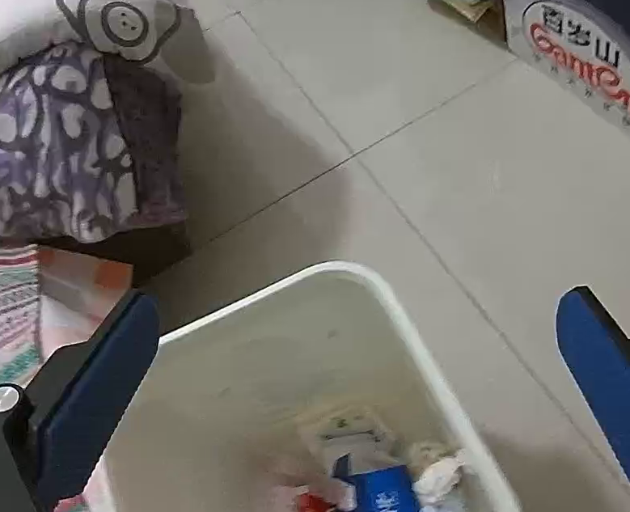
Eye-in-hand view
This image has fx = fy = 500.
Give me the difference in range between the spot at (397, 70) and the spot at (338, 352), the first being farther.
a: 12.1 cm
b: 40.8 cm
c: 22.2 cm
b: 40.8 cm
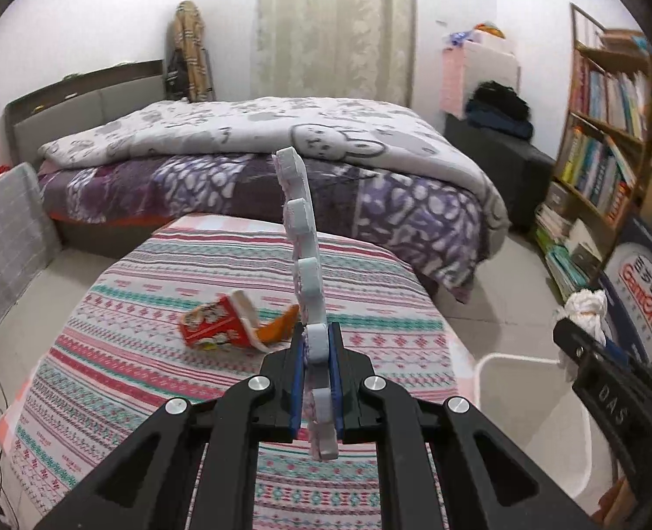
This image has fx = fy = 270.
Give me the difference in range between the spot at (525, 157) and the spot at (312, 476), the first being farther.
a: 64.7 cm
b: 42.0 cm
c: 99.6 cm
a: 64.7 cm
